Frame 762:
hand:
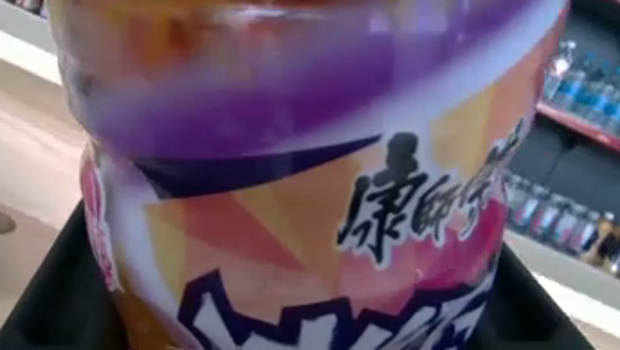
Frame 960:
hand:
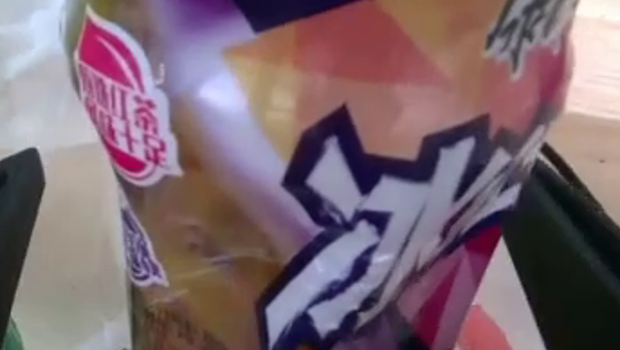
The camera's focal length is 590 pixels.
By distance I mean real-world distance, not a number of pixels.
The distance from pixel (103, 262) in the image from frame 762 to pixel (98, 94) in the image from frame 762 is 27 mm.
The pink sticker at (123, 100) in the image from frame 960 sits 58 mm from the camera.
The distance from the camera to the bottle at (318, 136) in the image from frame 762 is 58 mm.
